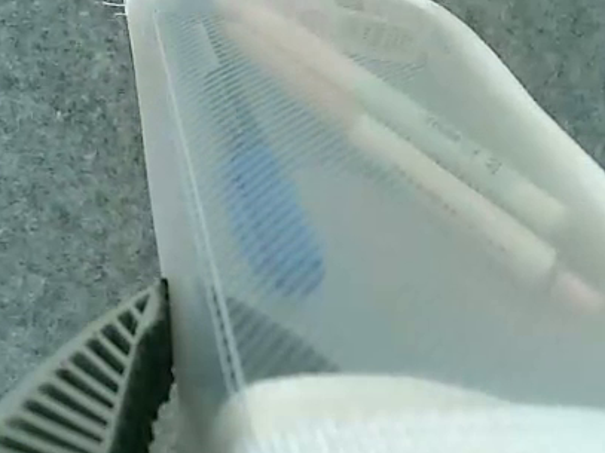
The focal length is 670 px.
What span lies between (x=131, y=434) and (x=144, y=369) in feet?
0.052

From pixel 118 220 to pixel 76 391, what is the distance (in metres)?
0.134

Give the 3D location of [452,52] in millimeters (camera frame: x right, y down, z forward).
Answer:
(56, -65, 258)

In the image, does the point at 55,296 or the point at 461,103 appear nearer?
the point at 55,296

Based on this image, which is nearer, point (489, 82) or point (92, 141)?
point (92, 141)

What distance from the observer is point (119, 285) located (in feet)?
0.750

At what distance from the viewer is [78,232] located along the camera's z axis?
224 millimetres

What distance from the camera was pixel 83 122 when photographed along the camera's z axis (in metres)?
0.223

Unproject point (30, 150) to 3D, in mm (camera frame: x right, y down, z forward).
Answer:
(-91, -25, 218)

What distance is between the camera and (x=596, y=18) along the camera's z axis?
0.279 m

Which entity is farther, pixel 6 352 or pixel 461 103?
pixel 461 103

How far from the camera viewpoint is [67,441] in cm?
8.9

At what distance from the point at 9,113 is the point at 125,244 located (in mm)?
58

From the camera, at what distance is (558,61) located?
10.83 inches

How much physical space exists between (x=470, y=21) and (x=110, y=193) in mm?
151

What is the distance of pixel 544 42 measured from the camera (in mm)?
273

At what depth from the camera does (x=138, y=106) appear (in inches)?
8.61

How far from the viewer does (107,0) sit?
0.223 m

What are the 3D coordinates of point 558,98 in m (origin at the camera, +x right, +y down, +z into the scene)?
(0.100, -0.050, 0.275)

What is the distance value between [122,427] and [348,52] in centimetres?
17.5
